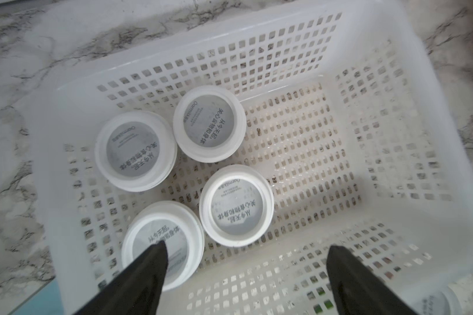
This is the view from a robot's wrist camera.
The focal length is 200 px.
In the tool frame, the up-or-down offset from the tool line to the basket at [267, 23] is ten centimetres up.
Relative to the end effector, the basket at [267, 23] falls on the right.
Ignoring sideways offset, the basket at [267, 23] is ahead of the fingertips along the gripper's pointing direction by fourteen centimetres.
